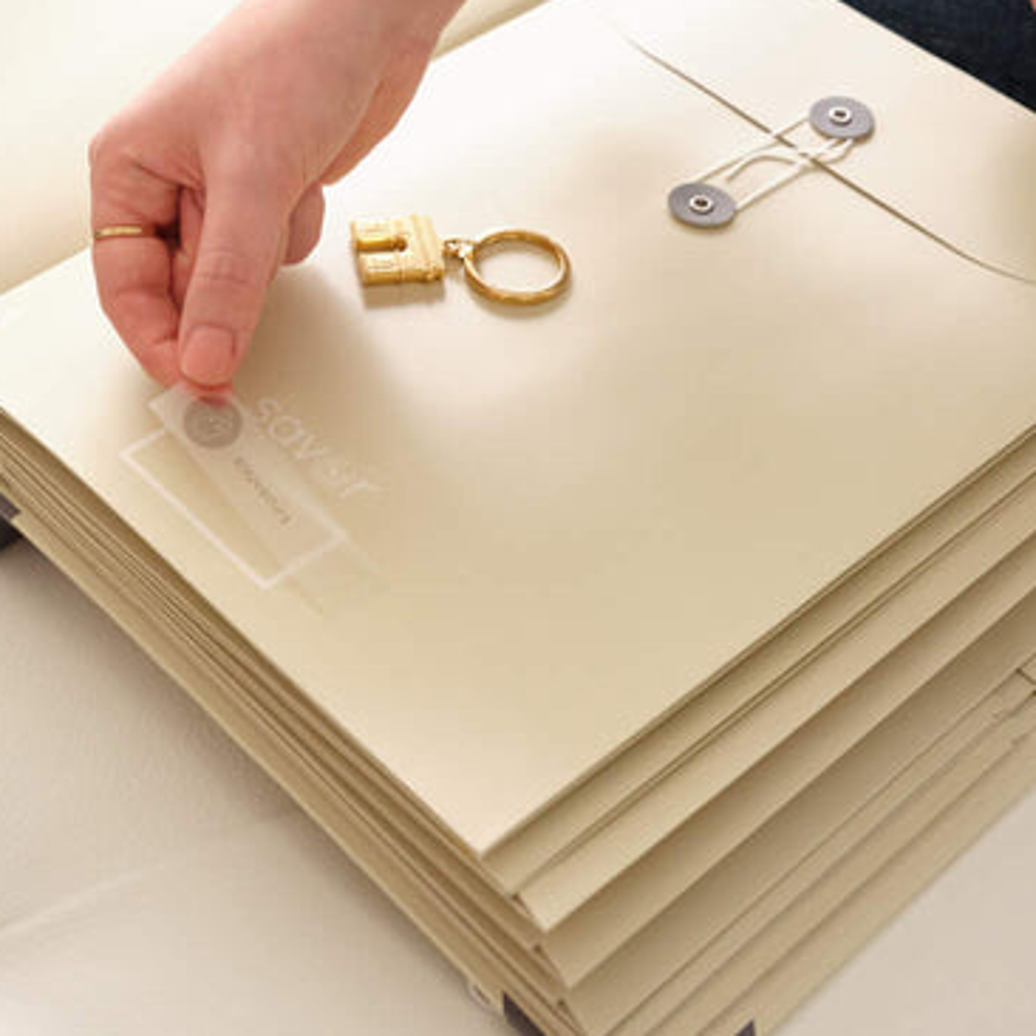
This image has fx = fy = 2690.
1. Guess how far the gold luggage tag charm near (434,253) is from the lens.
957 mm
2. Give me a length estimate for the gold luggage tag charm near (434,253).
77 mm
